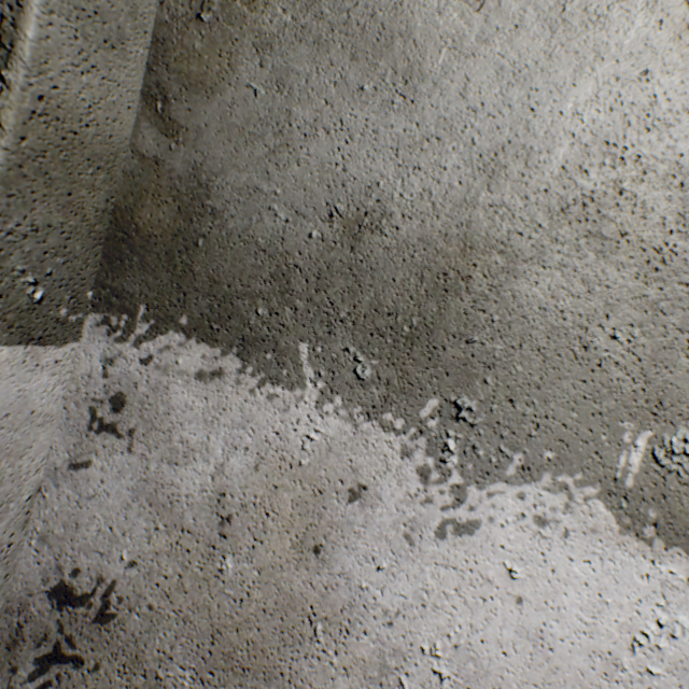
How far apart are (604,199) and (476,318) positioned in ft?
1.06

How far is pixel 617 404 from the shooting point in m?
0.64

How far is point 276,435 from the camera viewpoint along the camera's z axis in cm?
67

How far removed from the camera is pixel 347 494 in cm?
65

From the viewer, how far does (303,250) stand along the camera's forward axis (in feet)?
2.21

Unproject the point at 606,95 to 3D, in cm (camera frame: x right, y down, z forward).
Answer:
(48, -46, 63)

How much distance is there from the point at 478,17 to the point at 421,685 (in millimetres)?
1239

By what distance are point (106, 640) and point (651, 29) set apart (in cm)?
152

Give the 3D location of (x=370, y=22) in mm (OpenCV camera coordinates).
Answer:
(50, -616, 659)

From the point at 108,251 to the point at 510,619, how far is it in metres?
1.04

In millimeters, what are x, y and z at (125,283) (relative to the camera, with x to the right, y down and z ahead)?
(-441, -122, 693)

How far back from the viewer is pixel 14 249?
0.53m

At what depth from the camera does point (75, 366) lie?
69cm

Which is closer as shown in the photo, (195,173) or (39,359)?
(39,359)

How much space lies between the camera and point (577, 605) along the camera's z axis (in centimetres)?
62

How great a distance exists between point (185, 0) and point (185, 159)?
1.02ft

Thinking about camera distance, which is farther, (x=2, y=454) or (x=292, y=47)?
(x=292, y=47)

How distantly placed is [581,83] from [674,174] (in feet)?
0.78

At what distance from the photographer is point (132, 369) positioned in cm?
69

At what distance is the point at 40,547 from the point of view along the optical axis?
0.68 metres
